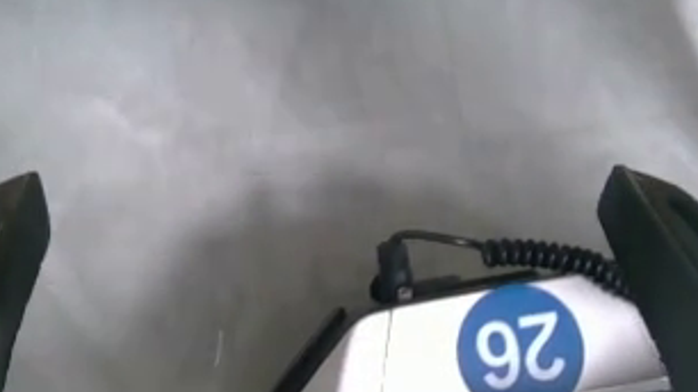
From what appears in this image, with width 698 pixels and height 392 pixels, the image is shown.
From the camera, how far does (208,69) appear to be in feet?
2.529

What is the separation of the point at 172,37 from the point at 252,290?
0.276 metres

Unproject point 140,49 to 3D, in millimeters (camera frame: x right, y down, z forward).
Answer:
(-216, -152, 755)

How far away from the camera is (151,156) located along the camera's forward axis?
74.7 centimetres

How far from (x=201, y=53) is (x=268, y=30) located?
2.96 inches

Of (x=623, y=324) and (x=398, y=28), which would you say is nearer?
(x=623, y=324)

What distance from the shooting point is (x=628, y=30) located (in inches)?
35.30

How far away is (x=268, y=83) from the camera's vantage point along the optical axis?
785 millimetres

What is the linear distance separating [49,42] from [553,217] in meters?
0.573

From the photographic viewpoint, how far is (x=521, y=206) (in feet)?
2.768

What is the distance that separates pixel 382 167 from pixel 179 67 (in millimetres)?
239

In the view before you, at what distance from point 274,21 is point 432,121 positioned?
20.2 centimetres

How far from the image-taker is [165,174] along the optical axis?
749 millimetres

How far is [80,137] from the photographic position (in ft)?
2.400

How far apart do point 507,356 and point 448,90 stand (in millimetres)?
367

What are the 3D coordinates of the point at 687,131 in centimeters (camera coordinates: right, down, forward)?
(39.0, -7.4, 90.4)

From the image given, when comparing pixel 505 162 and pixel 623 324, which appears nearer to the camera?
pixel 623 324

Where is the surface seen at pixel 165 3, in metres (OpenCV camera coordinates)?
(-0.193, -0.201, 0.767)

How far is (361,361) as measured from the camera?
530 mm

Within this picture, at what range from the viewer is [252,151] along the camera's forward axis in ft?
2.537
